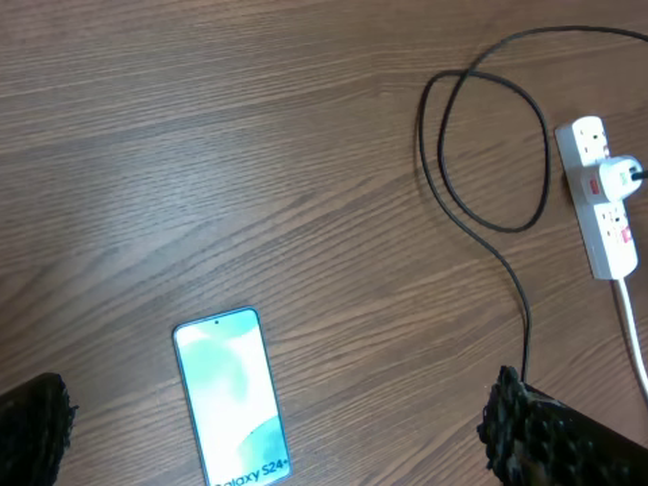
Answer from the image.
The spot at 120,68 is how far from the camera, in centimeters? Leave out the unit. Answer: 35.3
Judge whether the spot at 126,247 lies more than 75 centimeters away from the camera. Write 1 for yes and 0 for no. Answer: 0
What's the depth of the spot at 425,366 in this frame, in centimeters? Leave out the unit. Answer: 47.6
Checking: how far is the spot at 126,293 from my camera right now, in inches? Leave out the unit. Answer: 13.6
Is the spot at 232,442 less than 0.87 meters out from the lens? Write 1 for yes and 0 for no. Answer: 1
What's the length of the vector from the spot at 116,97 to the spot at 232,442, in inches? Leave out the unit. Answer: 12.1
